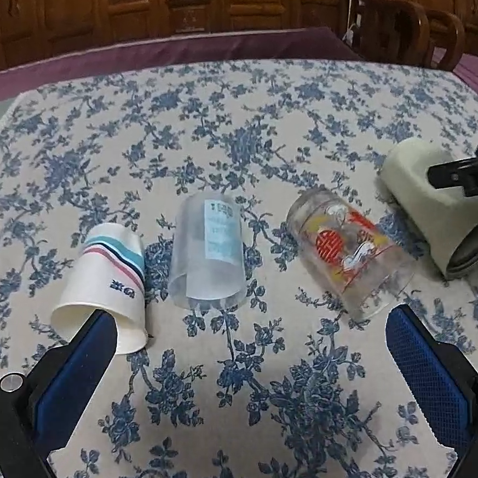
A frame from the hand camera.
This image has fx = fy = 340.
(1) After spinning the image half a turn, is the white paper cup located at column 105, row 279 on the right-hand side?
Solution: yes
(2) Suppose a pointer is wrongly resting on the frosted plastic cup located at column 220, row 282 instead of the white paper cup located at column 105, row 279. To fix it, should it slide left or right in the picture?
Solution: left
